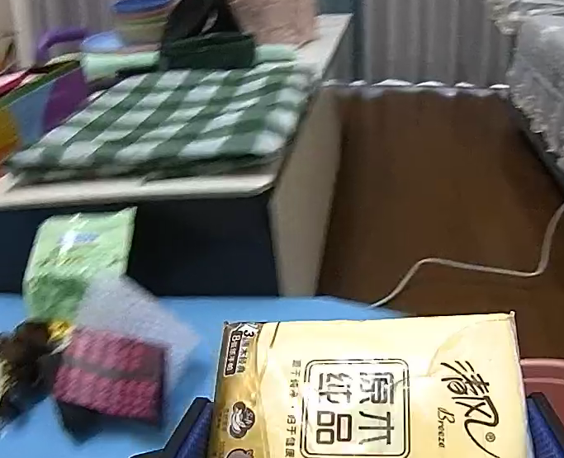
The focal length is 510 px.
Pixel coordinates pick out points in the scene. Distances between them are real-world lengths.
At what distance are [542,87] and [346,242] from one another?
68.4 centimetres

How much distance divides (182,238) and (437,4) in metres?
1.95

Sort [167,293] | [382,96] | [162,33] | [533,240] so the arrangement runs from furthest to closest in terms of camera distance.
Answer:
[382,96] > [533,240] > [162,33] > [167,293]

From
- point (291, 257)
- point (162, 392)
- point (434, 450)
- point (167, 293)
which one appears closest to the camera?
point (434, 450)

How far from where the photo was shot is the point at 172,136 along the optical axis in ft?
1.39

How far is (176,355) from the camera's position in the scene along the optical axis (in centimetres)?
31.9

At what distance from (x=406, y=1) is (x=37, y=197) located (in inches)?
76.42

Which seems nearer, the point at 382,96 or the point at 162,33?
the point at 162,33

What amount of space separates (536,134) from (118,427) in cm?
131.7

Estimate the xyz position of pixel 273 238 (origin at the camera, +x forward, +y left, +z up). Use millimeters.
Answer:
(391, 6, -7)

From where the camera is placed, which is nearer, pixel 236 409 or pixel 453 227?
pixel 236 409

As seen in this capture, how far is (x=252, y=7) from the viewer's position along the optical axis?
0.83 m

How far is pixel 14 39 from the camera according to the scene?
177.5 cm

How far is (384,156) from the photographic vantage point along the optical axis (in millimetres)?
1467

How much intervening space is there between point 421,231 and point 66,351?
0.88m

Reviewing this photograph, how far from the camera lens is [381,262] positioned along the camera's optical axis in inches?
38.66

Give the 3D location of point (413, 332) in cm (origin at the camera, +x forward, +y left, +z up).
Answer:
(11.1, -3.0, -2.4)

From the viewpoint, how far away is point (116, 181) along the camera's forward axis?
0.40m

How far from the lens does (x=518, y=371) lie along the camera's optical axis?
0.10m

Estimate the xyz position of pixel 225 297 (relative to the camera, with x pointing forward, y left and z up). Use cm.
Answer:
(41.4, 4.7, -5.5)

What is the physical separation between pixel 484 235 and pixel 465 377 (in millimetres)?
1010

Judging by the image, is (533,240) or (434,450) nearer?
(434,450)

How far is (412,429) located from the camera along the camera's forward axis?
9.6 cm
